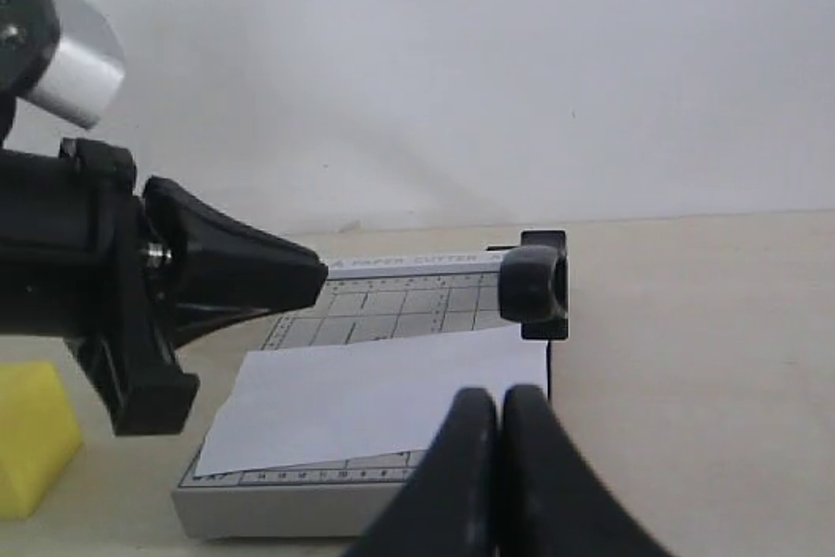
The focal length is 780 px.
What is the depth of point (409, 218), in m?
0.711
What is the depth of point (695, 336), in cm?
51.8
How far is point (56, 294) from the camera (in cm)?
27.0
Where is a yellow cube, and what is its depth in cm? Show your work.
Location: (40, 431)
Edge pixels: (41, 362), (41, 502)
Size in the image = 502 - 362 = 140 px
True size ≈ 7.8 cm
Depth = focal length * true size / size in the image = 780 * 7.8 / 140 = 43.5 cm
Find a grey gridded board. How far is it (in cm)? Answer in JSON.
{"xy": [395, 297], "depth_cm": 52.8}
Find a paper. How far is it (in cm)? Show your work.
Location: (313, 404)
Edge pixels: (217, 415), (546, 380)
Size in the image = sqrt((546 - 217)^2 + (415 - 380)^2) = 331 px
True size ≈ 18.2 cm
Depth = focal length * true size / size in the image = 780 * 18.2 / 331 = 42.9 cm
